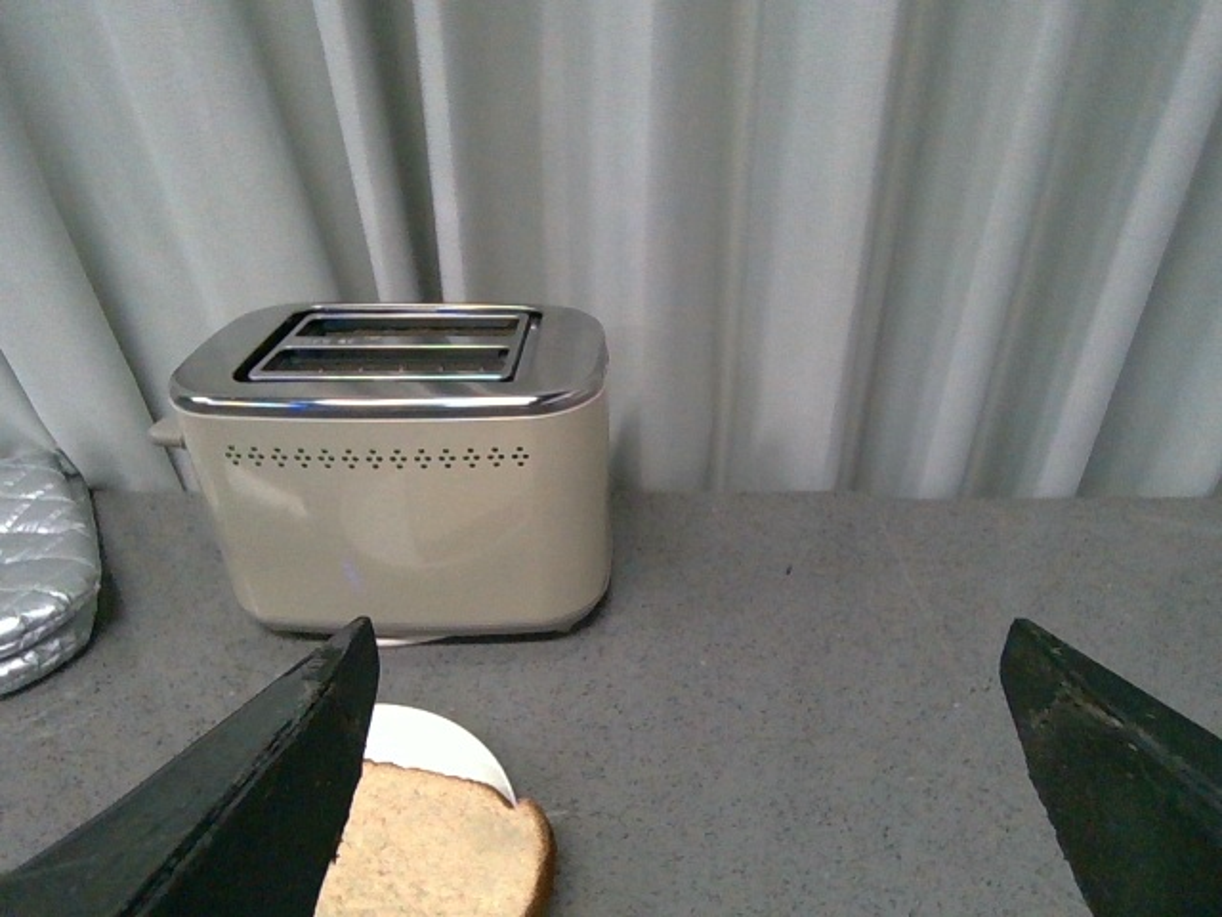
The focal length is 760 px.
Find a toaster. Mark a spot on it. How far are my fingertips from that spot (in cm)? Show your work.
Where the fingertips would meet: pixel (671, 639), depth ≈ 10.0 cm
Toaster: pixel (411, 497), depth ≈ 42.8 cm
Ahead = object depth − fingertip depth = 42.8 − 10.0 = 32.8 cm
Right of the fingertips ≈ -12.1 cm
Down from the fingertips ≈ -0.6 cm
Distance = √(ahead² + right² + down²) = √(32.8² + (-12.1)² + (-0.6)²) = 35.0 cm
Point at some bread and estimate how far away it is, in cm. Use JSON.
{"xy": [436, 866], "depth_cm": 34.4}
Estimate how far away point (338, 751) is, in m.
0.087
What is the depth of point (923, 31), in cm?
50.5
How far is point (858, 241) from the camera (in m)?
0.543
